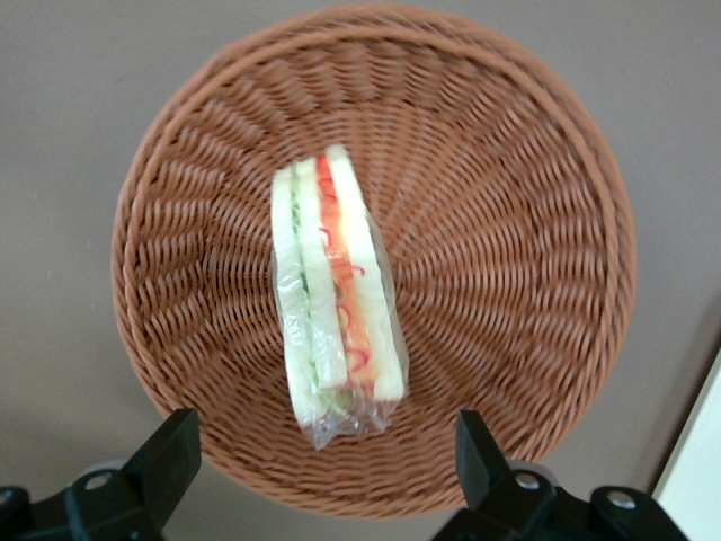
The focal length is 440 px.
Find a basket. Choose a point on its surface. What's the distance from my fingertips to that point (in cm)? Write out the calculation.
Where the fingertips would meet: pixel (331, 416), depth ≈ 16.3 cm
Basket: pixel (507, 225), depth ≈ 28.0 cm
Ahead = object depth - fingertip depth = 28.0 - 16.3 = 11.7 cm
Right of the fingertips ≈ 10.4 cm
Down from the fingertips ≈ -8.5 cm
Distance = √(ahead² + right² + down²) = √(11.7² + 10.4² + (-8.5)²) = 17.8 cm
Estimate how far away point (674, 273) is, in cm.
30.1
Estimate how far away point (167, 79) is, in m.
0.28
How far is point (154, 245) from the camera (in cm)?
25.4
